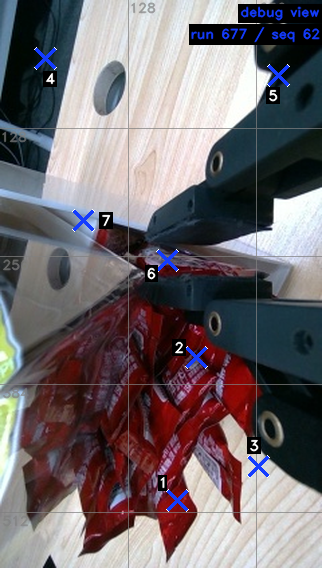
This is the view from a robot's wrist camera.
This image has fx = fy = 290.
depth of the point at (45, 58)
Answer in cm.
159.9 cm.
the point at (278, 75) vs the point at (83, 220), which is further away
The point at (83, 220).
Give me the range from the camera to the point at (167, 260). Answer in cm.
9.1 cm.
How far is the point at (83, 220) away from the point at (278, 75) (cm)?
7.2 cm.
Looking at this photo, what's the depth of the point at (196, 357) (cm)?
11.9 cm.
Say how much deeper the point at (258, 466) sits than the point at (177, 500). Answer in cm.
7.4 cm.
